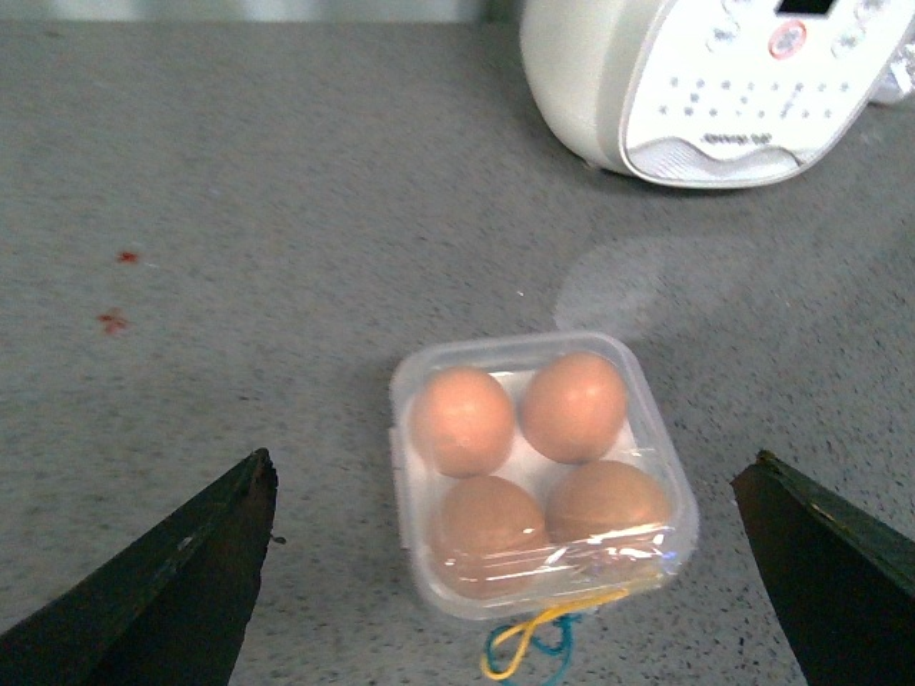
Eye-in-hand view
Does the ray from the fingers go within 2 inches of the egg at (574, 408)? (yes/no) no
How far forward along the gripper's axis does the egg at (574, 408) sit relative to the gripper's fingertips in inches? 3.9 inches
